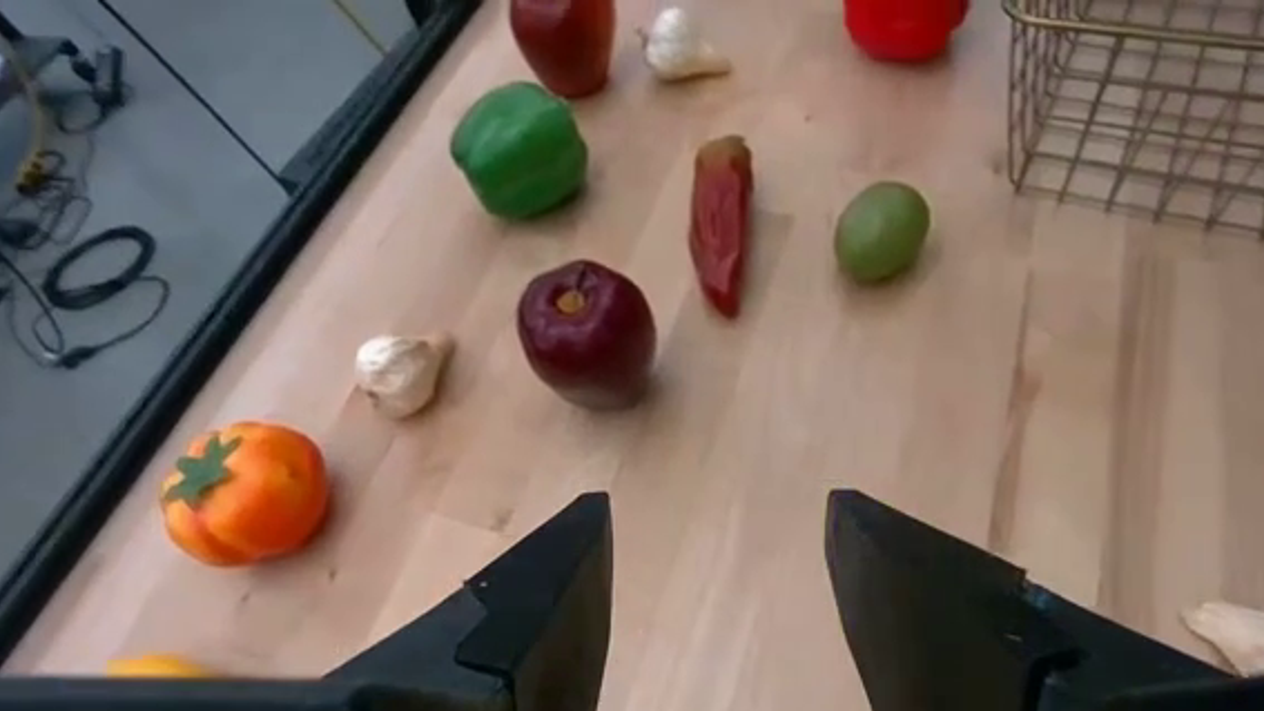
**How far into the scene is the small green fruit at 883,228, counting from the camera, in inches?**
15.7 inches.

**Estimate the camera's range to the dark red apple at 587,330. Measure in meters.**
0.355 meters.

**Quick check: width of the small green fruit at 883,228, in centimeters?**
5.0 centimeters.

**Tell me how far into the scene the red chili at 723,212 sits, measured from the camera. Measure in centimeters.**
43.6 centimeters.

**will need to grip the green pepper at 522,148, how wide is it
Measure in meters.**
0.080 meters.

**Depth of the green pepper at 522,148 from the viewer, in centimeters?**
45.9 centimeters.

